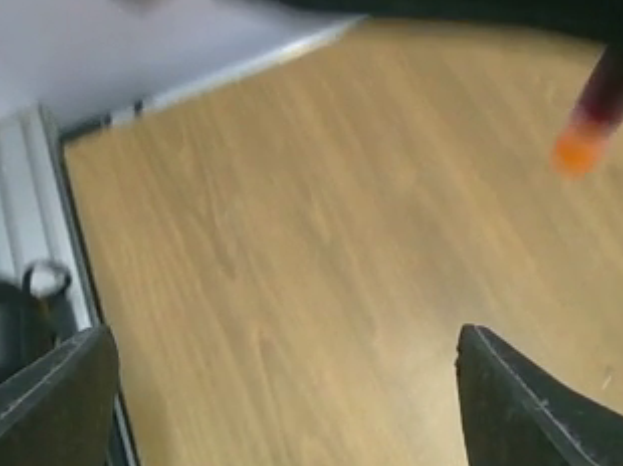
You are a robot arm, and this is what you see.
| point <495, 199> camera depth | 58 cm |
| depth gap point <390, 438> vs point <481, 342> | 38 cm |
| point <352, 448> z-depth | 51 cm |
| real distance point <495, 199> to point <435, 63> | 14 cm |
| lens-to-point <159, 215> distance | 63 cm |
| point <435, 63> distance from viewpoint | 65 cm |
